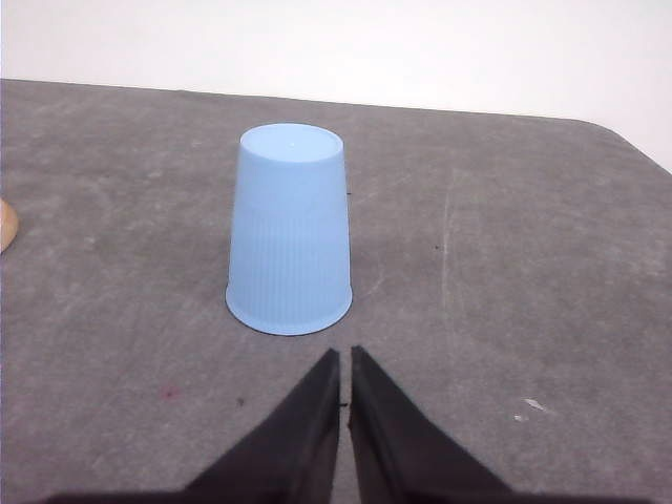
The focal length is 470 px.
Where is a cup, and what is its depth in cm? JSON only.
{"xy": [288, 289], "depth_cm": 27.2}
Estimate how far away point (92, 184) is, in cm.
42.4
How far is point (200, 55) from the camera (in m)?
0.650
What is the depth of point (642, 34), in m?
0.633
